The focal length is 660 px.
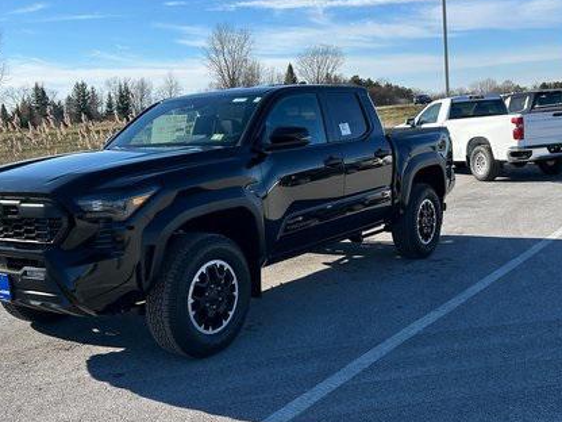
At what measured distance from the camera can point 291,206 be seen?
215 inches

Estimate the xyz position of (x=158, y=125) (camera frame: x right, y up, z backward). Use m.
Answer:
(-1.11, 0.78, -6.01)

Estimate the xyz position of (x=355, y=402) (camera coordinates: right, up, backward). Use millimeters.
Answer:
(439, -1121, -3923)

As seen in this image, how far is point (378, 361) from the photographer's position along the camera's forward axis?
452cm

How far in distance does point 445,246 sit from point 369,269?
151 cm

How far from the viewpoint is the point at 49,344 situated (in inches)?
206

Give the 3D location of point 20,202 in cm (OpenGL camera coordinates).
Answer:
(-171, 6, -434)

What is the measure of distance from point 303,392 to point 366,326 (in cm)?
132

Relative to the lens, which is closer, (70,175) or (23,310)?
(70,175)

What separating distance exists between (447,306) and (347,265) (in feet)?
6.00

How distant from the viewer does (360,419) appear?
371cm

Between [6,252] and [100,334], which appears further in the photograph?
[100,334]

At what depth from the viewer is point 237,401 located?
13.2 feet

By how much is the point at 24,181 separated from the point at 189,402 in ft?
6.00

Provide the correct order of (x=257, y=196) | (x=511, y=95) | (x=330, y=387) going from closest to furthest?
(x=330, y=387) → (x=257, y=196) → (x=511, y=95)

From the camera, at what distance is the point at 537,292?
599 cm

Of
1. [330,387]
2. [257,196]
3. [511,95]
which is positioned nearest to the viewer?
[330,387]

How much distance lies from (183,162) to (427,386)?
86.6 inches

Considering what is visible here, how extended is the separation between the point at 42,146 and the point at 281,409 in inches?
471

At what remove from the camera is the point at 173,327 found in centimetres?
444

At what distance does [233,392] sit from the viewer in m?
4.15

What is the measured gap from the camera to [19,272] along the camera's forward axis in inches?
169

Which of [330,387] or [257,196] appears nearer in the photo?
[330,387]
